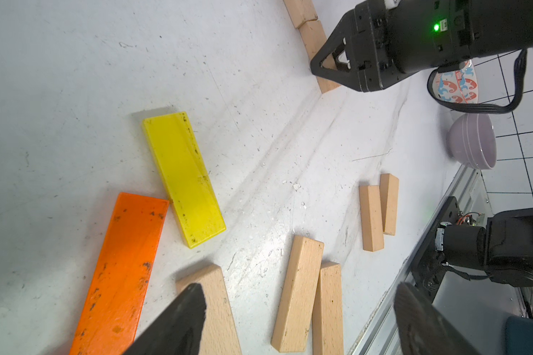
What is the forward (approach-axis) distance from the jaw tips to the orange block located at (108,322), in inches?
0.8 in
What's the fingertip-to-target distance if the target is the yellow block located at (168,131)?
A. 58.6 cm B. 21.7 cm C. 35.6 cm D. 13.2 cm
D
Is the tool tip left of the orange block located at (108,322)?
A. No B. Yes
A
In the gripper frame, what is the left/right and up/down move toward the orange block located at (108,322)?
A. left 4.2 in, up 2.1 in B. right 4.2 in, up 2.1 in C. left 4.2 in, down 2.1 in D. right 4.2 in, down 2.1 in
C
